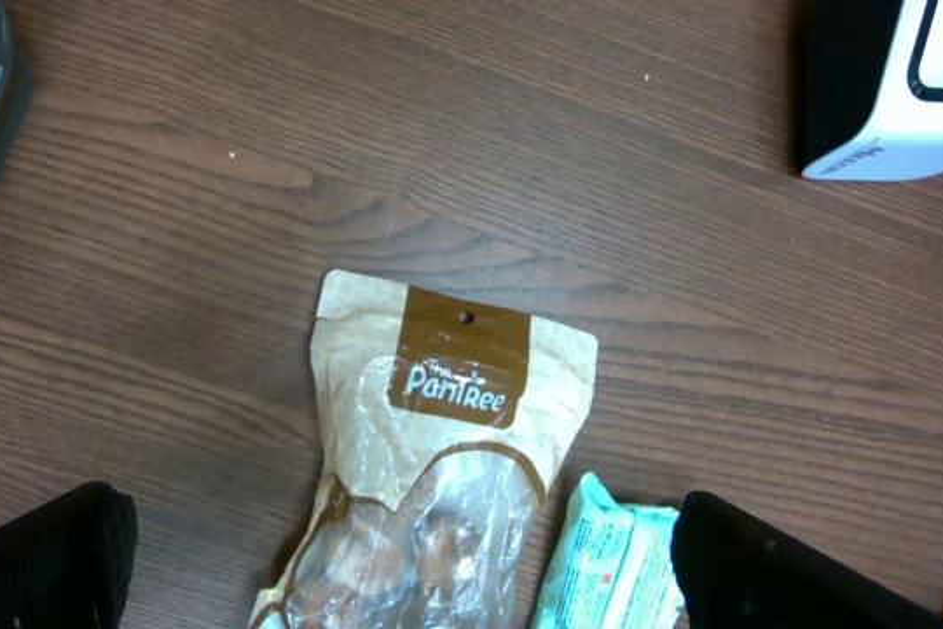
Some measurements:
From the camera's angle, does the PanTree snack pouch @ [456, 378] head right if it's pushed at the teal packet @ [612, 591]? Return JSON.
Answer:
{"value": "yes"}
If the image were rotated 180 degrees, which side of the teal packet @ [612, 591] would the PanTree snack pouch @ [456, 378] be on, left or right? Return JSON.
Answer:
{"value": "right"}
